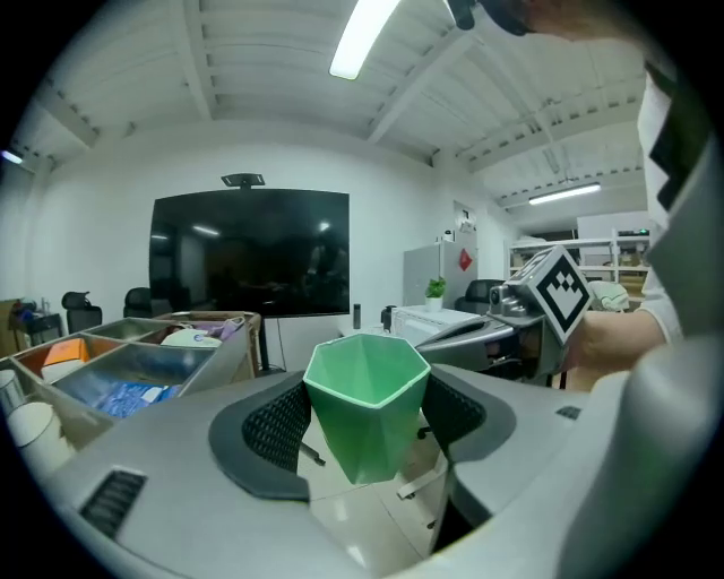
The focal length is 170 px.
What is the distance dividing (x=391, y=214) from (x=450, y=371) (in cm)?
186.6

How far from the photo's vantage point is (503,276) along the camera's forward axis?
2969mm

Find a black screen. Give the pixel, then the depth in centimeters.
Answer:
[249, 255], 78.7 centimeters

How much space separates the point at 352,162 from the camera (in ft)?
5.008

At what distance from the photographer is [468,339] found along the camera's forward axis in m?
0.139

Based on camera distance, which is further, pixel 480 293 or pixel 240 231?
pixel 480 293

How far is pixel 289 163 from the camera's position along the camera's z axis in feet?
4.171

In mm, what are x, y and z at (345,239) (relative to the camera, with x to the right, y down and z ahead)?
(-110, -265, 946)

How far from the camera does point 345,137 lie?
147.6 cm

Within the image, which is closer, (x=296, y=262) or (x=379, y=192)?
(x=296, y=262)

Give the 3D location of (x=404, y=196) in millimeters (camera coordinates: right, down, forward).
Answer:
(453, -1028, 1802)

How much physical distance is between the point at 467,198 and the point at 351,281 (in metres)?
1.963

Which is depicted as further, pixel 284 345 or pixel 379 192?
pixel 379 192

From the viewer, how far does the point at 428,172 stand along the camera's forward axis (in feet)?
6.455

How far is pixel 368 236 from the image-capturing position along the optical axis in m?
1.628

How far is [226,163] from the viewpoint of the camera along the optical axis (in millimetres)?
1035

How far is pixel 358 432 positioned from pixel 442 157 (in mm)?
2701

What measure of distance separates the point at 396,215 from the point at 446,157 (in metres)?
1.181
